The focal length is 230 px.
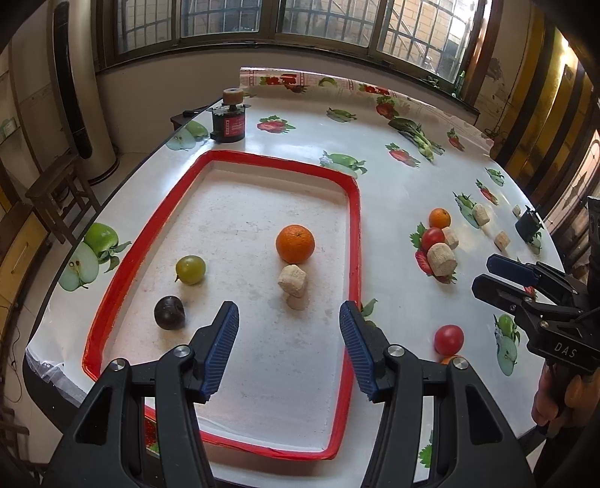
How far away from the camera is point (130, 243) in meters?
0.22

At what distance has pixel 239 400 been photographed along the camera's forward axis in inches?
5.71

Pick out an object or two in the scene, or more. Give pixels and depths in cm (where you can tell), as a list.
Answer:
- dark plum (170, 312): 15.9 cm
- red-rimmed tray (354, 233): 23.5 cm
- black-and-red cylinder (228, 122): 33.2 cm
- wooden stool (56, 195)
- green plum (190, 270): 18.6 cm
- beige cork-like chunk (293, 280): 19.0 cm

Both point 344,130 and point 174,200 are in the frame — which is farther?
point 344,130

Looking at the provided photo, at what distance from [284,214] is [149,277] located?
0.16 meters

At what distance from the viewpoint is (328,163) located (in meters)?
0.35

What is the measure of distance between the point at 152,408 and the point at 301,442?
117 mm

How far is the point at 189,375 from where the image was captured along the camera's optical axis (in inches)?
2.64

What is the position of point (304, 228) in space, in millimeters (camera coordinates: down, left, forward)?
(-16, -15, 216)

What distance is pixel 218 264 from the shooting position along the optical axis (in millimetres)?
216

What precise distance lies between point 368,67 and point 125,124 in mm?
1853

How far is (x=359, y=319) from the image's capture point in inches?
3.86

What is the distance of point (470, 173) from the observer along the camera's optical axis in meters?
0.45

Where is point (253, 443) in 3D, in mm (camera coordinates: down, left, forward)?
(146, 26, 124)

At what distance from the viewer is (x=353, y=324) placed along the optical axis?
0.315 feet

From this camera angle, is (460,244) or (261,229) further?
(460,244)

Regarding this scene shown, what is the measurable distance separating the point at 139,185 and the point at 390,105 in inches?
25.98

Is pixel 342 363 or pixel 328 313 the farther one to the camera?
pixel 328 313
